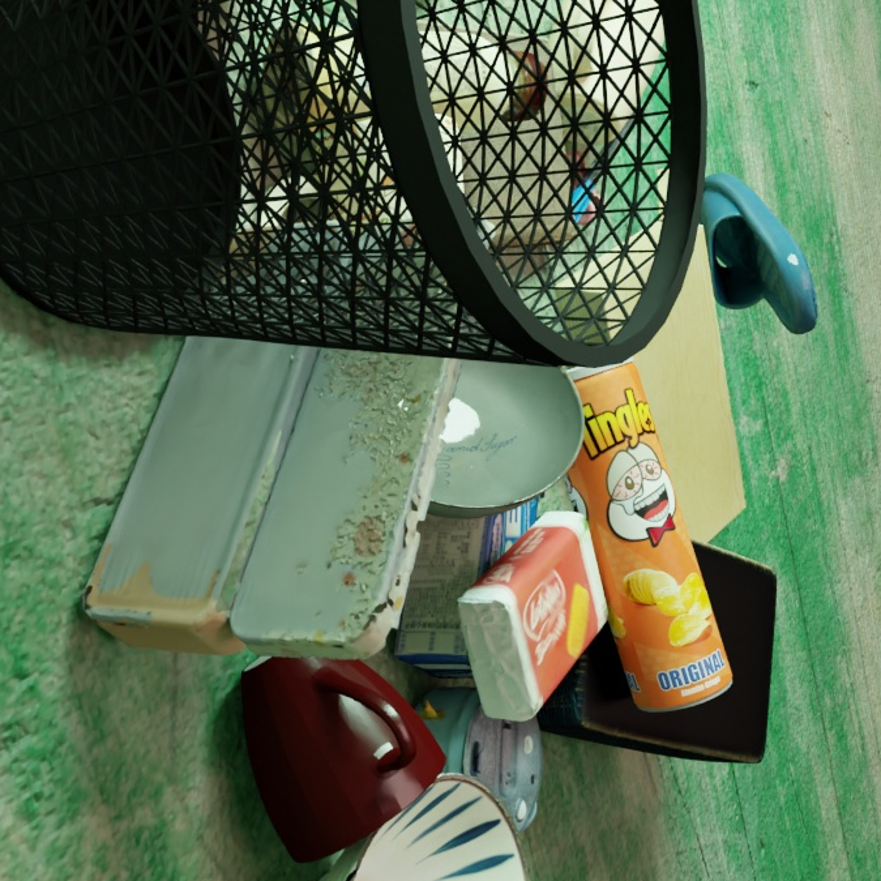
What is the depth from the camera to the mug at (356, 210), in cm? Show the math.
Opposite edges: (237, 275), (444, 277)
Actual span parallel to the image plane ~ 11.1 cm
Span in pixels = sqrt((444 - 237)**2 + (277 - 275)**2) = 207 px
Focal length ~ 1200 px
Depth = focal length * actual span / span in pixels = 1200 * 11.1 / 207 = 64.3 cm
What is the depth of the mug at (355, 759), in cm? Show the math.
Opposite edges: (248, 758), (445, 758)
Actual span parallel to the image plane ~ 9.3 cm
Span in pixels = 445 - 248 = 197 px
Depth = focal length * actual span / span in pixels = 1200 * 9.3 / 197 = 56.6 cm
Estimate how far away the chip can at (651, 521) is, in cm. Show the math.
Opposite edges: (587, 369), (687, 708)
Actual span parallel to the image plane ~ 21.7 cm
Span in pixels = sqrt((687 - 587)**2 + (708 - 369)**2) = 353 px
Depth = focal length * actual span / span in pixels = 1200 * 21.7 / 353 = 73.8 cm
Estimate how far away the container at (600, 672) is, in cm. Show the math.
Opposite edges: (537, 714), (769, 714)
Actual span parallel to the image plane ~ 15.9 cm
Span in pixels = 769 - 537 = 232 px
Depth = focal length * actual span / span in pixels = 1200 * 15.9 / 232 = 82.2 cm
